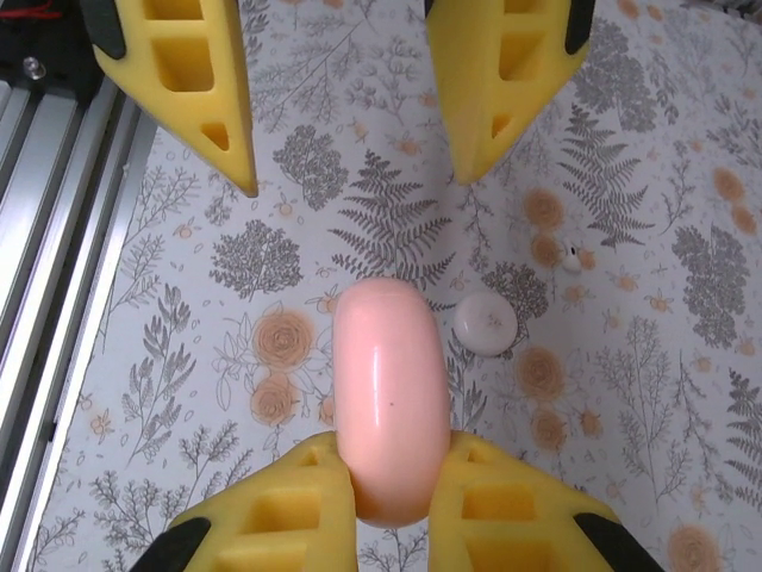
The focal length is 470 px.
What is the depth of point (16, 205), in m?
0.300
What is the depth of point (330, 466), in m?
0.078
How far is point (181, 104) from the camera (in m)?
0.095
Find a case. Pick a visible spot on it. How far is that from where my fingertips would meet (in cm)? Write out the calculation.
Where the fingertips would meet: pixel (390, 462), depth ≈ 9.3 cm
Case: pixel (391, 383), depth ≈ 7.6 cm
Forward = object depth - fingertip depth = 7.6 - 9.3 = -1.7 cm
Right of the fingertips ≈ 0.0 cm
Down from the fingertips ≈ -2.0 cm
Total distance = sqrt(forward^2 + right^2 + down^2) = sqrt((-1.7)^2 + 0.0^2 + (-2.0)^2) = 2.6 cm
